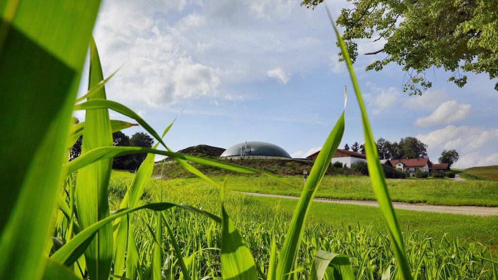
From this vantage point, how far off is the tall grass blade @ [90, 231]?

I'd say 0.681 m.

Give the depth of the corn leaf @ [308, 199] relative to the camera.

The corn leaf @ [308, 199] sits about 0.695 m away.

